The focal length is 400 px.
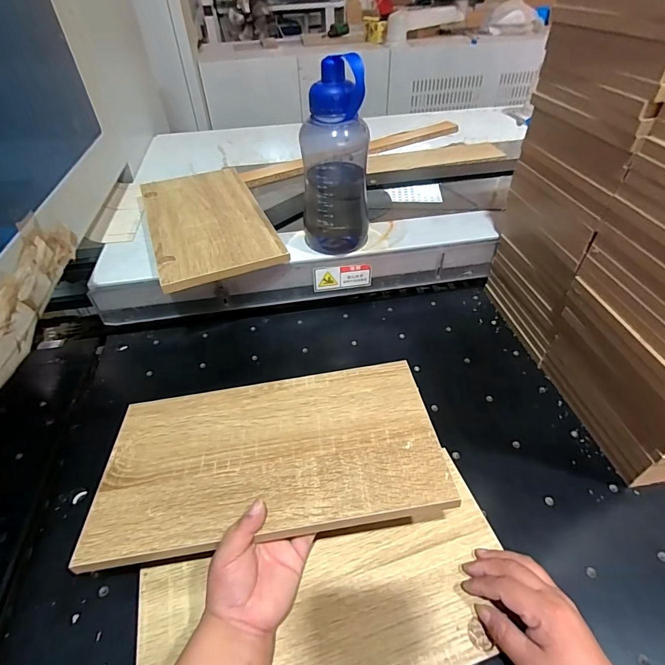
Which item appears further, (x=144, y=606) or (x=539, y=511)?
(x=539, y=511)

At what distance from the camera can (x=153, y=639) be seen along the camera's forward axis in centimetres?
37.2

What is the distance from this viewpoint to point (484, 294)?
750 mm

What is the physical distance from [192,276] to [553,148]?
20.69 inches

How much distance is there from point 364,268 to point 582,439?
0.403 metres

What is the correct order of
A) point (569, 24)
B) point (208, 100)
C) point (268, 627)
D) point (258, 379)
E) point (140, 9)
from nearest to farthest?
point (268, 627) → point (569, 24) → point (258, 379) → point (140, 9) → point (208, 100)

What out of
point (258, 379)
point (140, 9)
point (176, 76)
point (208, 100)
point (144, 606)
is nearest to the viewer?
point (144, 606)

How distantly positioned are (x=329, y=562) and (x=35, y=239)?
0.536 meters

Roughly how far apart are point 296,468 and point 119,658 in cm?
24.0

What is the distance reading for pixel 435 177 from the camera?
34.05 inches

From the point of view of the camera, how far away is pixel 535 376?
606 mm

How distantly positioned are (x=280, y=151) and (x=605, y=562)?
1.010 metres

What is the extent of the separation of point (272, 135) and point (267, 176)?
0.271 meters

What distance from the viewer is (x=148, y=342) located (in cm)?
69.7

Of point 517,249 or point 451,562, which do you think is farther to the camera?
point 517,249

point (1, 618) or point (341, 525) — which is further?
point (1, 618)

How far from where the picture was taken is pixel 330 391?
1.638ft

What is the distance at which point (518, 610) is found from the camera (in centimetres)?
34.0

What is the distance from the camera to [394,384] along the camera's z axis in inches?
19.56

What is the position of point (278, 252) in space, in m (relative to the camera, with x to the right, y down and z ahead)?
(-0.085, -0.126, 0.626)

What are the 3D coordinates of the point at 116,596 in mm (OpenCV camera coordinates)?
(-224, 273, 412)

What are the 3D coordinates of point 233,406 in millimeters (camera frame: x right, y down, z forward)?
(-124, 92, 500)

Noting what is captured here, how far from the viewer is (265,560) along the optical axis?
0.380 meters
